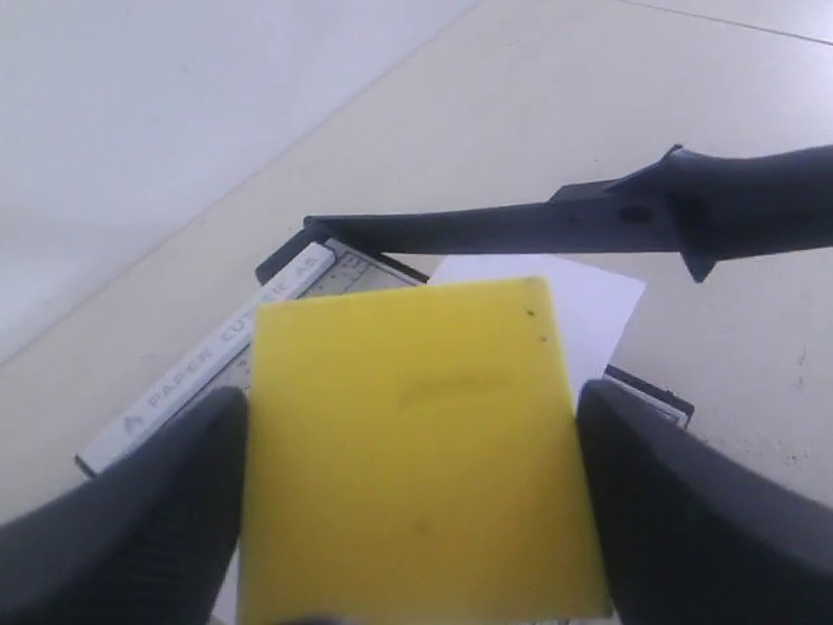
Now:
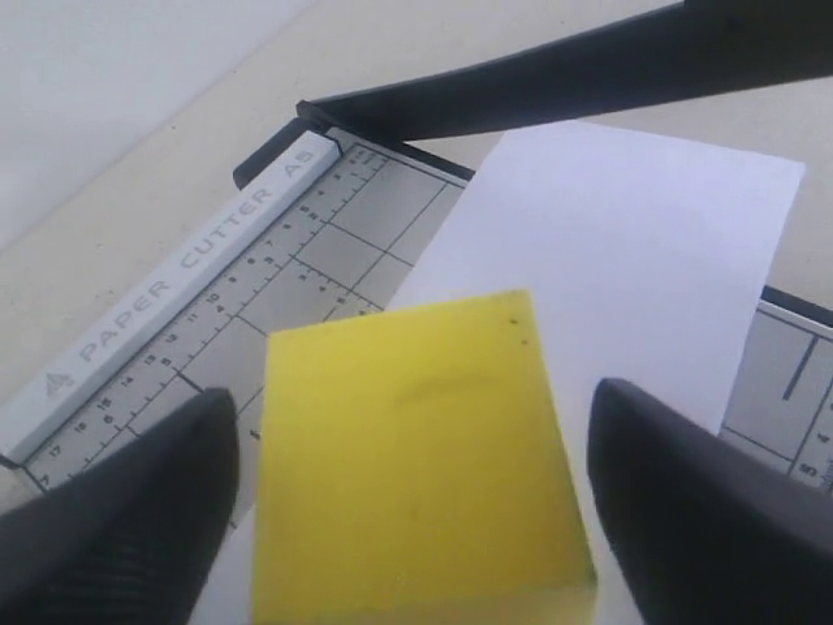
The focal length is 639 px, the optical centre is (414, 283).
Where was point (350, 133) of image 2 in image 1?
[343, 243]
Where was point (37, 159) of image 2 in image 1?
[96, 250]
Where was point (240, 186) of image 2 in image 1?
[262, 282]
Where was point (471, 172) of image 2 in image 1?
[427, 277]
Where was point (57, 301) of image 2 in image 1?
[111, 362]
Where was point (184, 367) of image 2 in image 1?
hidden
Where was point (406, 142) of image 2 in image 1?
[383, 253]
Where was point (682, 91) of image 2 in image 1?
[552, 247]
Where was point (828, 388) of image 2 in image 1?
hidden
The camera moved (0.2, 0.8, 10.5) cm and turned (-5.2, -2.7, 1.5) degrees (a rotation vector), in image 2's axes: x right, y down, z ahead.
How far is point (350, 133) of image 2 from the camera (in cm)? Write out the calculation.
In image 1: (343, 243)
Lens distortion: small
With the camera's turn undone = (343, 243) rotated by (5.2, 2.7, -1.5) degrees = (371, 186)
Disparity in y = 186 - 133 = 53 px
Pixels from centre = 186 - 283 = -97 px
Depth = (focal length · move down - pixels from centre · move ahead) / disparity = (639 · 0.8 - (-97) · 10.5) / 53 = (511.2 - (-1018.5)) / 53 = 1529.7 / 53 = 28.9 cm
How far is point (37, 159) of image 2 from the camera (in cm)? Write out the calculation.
In image 1: (96, 250)
Lens distortion: small
With the camera's turn undone = (96, 250) rotated by (5.2, 2.7, -1.5) degrees = (129, 201)
Disparity in x = 129 - 37 = 92 px
Pixels from centre = 129 - 414 = -285 px
Depth = (focal length · move right - pixels from centre · move ahead) / disparity = (639 · 0.2 - (-285) · 10.5) / 92 = (127.8 - (-2992.5)) / 92 = 3120.3 / 92 = 33.9 cm
